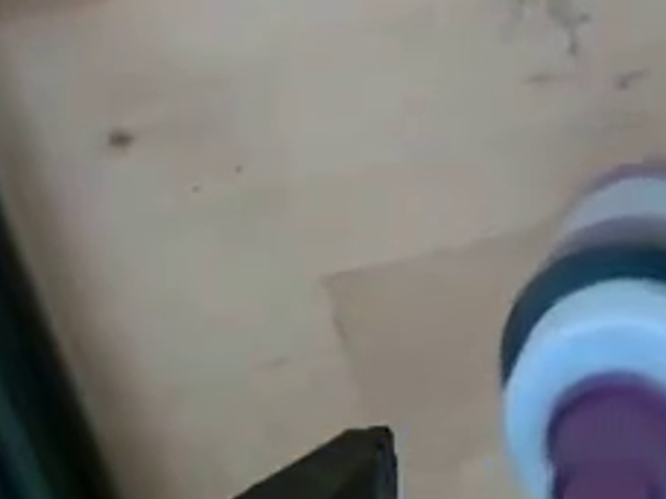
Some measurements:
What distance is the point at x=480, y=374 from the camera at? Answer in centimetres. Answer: 21.1
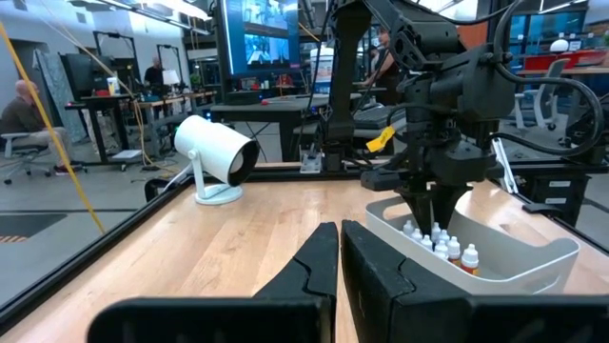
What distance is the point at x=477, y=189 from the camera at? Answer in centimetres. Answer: 62.1
